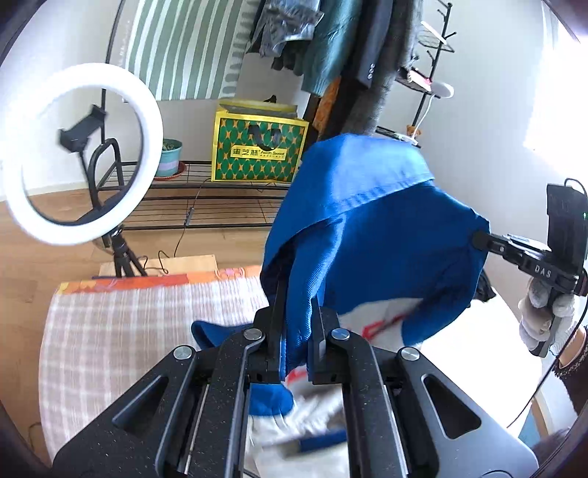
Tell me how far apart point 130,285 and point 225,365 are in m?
0.35

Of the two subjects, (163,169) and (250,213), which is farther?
(250,213)

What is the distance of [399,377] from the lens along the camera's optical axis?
0.197 feet

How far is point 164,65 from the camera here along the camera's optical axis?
1.548 ft

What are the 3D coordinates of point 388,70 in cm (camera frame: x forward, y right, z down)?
(53.6, 29.7, -51.1)

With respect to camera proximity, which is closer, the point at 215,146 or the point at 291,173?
the point at 215,146

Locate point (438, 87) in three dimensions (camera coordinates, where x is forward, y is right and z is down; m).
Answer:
(0.585, 0.534, -0.536)

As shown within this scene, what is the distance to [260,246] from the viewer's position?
0.90m

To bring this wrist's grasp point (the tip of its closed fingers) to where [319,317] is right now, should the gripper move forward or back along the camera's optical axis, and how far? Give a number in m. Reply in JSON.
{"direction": "back", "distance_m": 0.039}

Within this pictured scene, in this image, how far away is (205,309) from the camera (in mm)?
311

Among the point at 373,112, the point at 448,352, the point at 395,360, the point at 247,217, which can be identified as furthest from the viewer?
the point at 247,217

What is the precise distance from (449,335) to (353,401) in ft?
1.52

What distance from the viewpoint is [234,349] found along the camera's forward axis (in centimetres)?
6.9

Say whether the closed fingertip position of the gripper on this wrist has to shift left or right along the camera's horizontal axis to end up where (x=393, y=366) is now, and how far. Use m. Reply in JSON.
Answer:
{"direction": "right", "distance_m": 0.036}

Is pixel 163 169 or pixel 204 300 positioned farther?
pixel 163 169

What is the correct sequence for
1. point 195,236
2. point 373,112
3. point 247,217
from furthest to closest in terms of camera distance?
point 247,217 → point 195,236 → point 373,112

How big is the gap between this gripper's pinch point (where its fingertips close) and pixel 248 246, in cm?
77.2

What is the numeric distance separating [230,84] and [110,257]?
74.8 centimetres

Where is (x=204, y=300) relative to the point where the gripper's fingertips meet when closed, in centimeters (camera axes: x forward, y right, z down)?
(19.2, -13.9, 7.2)

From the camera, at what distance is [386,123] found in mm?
1237

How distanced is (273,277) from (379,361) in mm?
68

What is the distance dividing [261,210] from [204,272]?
0.72 meters

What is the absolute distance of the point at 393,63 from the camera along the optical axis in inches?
20.21

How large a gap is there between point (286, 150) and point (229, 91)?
0.29 metres

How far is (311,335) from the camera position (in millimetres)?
83

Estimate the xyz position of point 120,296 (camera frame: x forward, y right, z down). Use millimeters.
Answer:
(278, -282, 105)

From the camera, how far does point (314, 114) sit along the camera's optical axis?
0.79 meters
